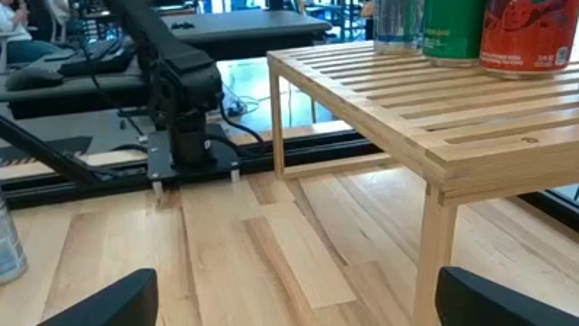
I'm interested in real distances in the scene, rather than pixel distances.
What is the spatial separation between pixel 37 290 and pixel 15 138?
22.8 centimetres

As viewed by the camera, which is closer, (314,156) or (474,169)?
(474,169)

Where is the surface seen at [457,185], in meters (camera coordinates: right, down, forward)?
(0.087, 0.012, 0.251)

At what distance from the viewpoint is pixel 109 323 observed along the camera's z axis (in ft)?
0.247

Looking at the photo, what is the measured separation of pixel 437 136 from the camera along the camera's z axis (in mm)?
281

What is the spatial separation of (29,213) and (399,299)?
470 millimetres

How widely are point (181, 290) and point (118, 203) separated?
0.745 ft

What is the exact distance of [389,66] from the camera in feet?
1.526

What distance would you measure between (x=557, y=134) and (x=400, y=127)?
8.5 cm

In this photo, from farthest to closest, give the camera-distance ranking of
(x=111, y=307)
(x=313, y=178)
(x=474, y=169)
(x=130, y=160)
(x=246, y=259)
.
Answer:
1. (x=130, y=160)
2. (x=313, y=178)
3. (x=246, y=259)
4. (x=474, y=169)
5. (x=111, y=307)

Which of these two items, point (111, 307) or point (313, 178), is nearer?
point (111, 307)

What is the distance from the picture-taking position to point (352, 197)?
0.585 metres

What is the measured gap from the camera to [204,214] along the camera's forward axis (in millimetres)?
559

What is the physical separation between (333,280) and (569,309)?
7.47 inches

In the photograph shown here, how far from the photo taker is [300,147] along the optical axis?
715 millimetres

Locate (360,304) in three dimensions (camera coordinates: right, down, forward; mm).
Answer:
(59, 120, 394)

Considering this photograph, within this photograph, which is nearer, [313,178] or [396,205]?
[396,205]

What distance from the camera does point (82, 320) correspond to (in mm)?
73

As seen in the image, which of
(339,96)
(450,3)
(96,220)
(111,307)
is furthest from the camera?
(96,220)

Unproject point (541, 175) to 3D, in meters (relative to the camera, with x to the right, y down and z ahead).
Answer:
(0.136, 0.007, 0.264)

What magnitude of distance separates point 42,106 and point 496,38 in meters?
0.903

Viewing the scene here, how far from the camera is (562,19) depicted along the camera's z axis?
1.199 feet

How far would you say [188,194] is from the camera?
614mm
